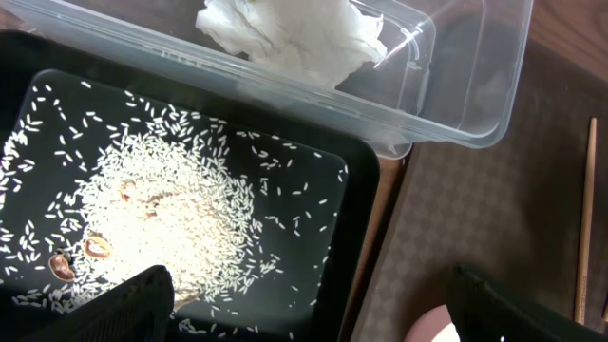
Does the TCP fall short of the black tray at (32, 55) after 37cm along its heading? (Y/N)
N
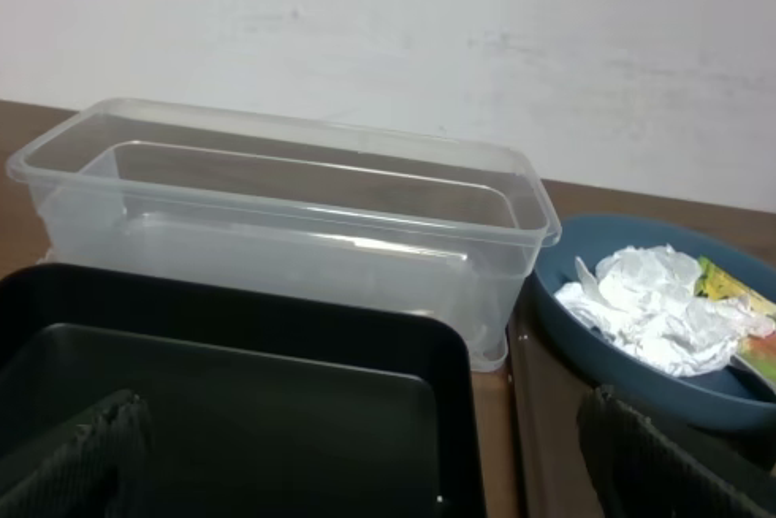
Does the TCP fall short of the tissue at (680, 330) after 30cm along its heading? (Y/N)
N
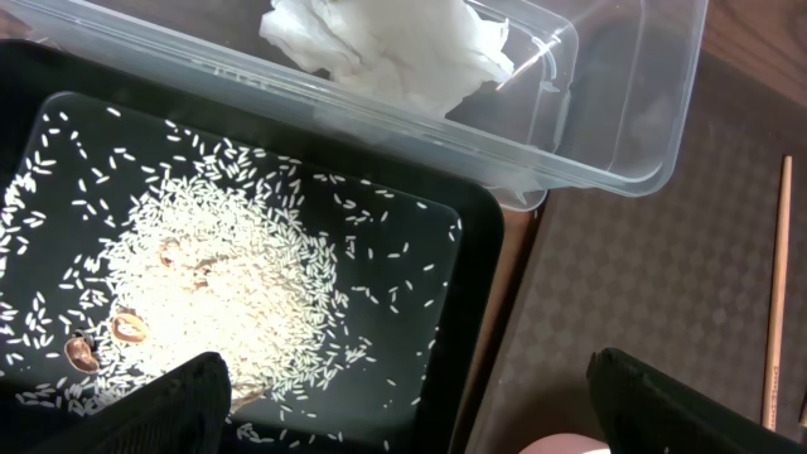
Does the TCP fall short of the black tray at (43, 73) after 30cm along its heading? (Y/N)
N
